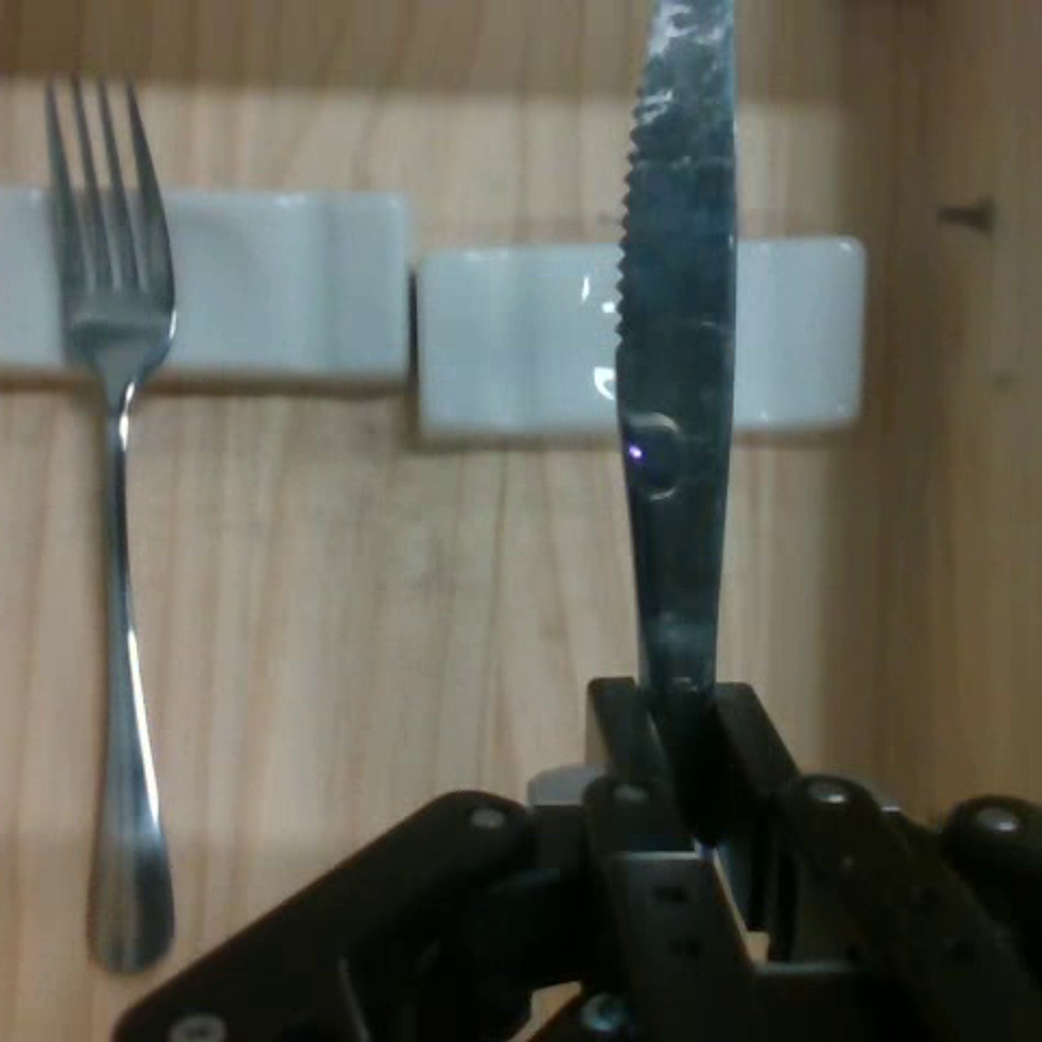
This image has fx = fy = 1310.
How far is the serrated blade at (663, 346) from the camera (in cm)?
16.2
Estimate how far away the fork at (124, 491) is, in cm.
34.3
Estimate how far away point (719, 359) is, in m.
0.165
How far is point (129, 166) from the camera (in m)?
0.349
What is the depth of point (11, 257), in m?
0.336
